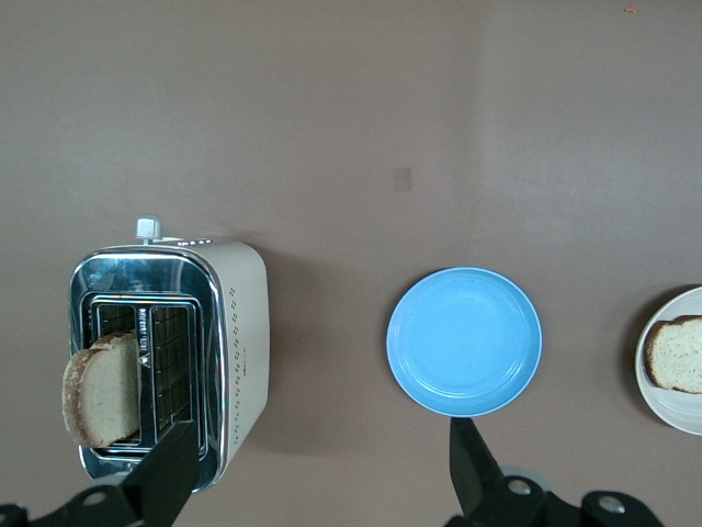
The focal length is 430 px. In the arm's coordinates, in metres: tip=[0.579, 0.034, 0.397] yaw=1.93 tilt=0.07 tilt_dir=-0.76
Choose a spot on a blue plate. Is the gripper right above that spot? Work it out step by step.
Blue plate: pixel (464, 332)
Going straight down, the gripper lands at: (367, 278)
Error right in the picture ≈ 0.128 m
Error up in the picture ≈ -0.072 m
Picture right, in the arm's axes = (cos(yaw), sin(yaw)) = (cos(1.93), sin(1.93)) = (-0.352, 0.936)
Picture up, in the arm's axes = (-sin(yaw), cos(yaw)) = (-0.936, -0.352)
Move = error right · picture right + error up · picture up = 0.128 · (-0.352, 0.936) + (-0.072) · (-0.936, -0.352) = (0.022, 0.145) m
Goal = tip + move = (0.579, 0.034) + (0.022, 0.145) = (0.601, 0.179) m
Distance to move = √(0.022² + 0.145²) = 0.147 m
Lined up (within 0.02 m)? 0.147 ≥ 0.02, so no
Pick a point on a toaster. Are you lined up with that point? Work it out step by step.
Toaster: pixel (191, 296)
Going straight down, the gripper lands at: (367, 278)
Error right in the picture ≈ -0.156 m
Error up in the picture ≈ 0.011 m, after correcting for the viewing angle (in raw pixels, the point is below the landing spot)
Picture right, in the arm's axes = (cos(yaw), sin(yaw)) = (cos(1.93), sin(1.93)) = (-0.352, 0.936)
Picture up, in the arm's axes = (-sin(yaw), cos(yaw)) = (-0.936, -0.352)
Move = error right · picture right + error up · picture up = -0.156 · (-0.352, 0.936) + 0.011 · (-0.936, -0.352) = (0.045, -0.150) m
Goal = tip + move = (0.579, 0.034) + (0.045, -0.150) = (0.624, -0.116) m
Distance to move = √(0.045² + (-0.150)²) = 0.157 m
Lined up (within 0.02 m)? 0.157 ≥ 0.02, so no
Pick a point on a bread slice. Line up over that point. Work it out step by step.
Bread slice: pixel (101, 376)
Going straight down, the gripper lands at: (367, 278)
Error right in the picture ≈ -0.234 m
Error up in the picture ≈ -0.058 m
Picture right, in the arm's axes = (cos(yaw), sin(yaw)) = (cos(1.93), sin(1.93)) = (-0.352, 0.936)
Picture up, in the arm's axes = (-sin(yaw), cos(yaw)) = (-0.936, -0.352)
Move = error right · picture right + error up · picture up = -0.234 · (-0.352, 0.936) + (-0.058) · (-0.936, -0.352) = (0.137, -0.199) m
Goal = tip + move = (0.579, 0.034) + (0.137, -0.199) = (0.716, -0.165) m
Distance to move = √(0.137² + (-0.199)²) = 0.242 m
Lined up before moving (within 0.02 m)? 0.242 ≥ 0.02, so no
